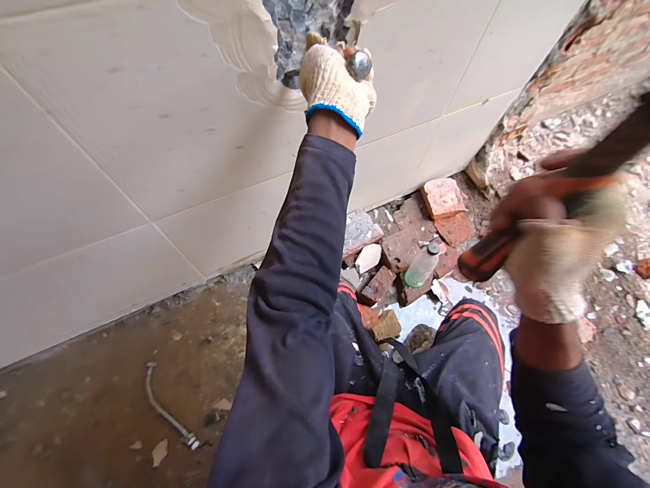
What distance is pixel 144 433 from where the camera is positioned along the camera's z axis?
2.331 feet

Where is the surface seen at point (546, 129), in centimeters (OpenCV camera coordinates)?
(85.0, -43.8, 114.9)

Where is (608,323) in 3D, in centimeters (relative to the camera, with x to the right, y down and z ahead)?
(79.8, 22.3, 84.2)

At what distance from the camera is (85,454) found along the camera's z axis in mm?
663

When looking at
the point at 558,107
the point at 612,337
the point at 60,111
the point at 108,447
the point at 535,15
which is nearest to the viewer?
the point at 60,111

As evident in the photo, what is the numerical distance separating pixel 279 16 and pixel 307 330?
0.375 m

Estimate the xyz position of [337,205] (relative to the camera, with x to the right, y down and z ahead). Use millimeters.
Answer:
(14, -41, 320)

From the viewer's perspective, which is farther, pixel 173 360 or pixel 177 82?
pixel 173 360

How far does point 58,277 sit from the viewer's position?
2.070ft

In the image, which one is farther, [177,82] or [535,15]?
[535,15]

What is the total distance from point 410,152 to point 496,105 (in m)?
0.253

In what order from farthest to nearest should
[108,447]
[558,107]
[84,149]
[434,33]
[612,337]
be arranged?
[558,107]
[612,337]
[108,447]
[434,33]
[84,149]

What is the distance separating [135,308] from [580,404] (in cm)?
87.1

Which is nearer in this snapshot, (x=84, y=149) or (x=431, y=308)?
(x=84, y=149)

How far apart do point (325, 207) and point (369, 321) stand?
577mm

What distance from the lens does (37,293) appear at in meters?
0.651

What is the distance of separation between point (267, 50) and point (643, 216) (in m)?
1.320

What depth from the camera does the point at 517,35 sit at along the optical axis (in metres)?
0.573

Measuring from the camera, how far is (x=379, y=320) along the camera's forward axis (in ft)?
2.619

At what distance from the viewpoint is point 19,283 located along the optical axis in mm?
626

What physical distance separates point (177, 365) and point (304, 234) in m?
0.683

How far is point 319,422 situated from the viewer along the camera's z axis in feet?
0.722

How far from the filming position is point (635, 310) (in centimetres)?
85.9
